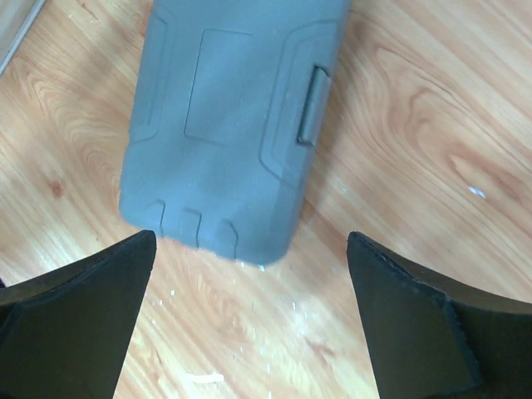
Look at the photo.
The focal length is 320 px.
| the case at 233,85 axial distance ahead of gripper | 4 inches |
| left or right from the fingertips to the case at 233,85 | left |
